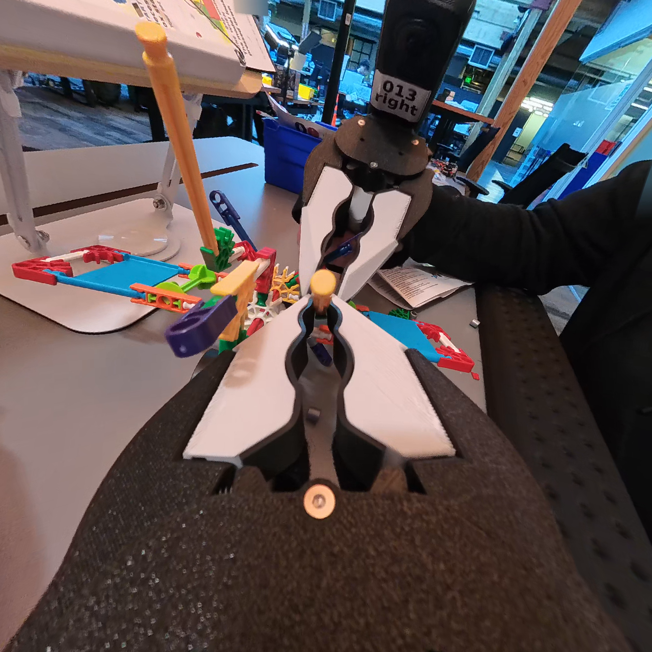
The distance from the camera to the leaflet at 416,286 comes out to 0.359 metres.
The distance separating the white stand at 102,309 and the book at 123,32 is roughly 0.183 metres.
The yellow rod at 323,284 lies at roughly 0.115 metres from the camera.
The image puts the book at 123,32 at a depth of 0.161 metres.
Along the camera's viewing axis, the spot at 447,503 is 0.054 metres out.
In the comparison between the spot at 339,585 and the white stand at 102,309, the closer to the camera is the spot at 339,585.
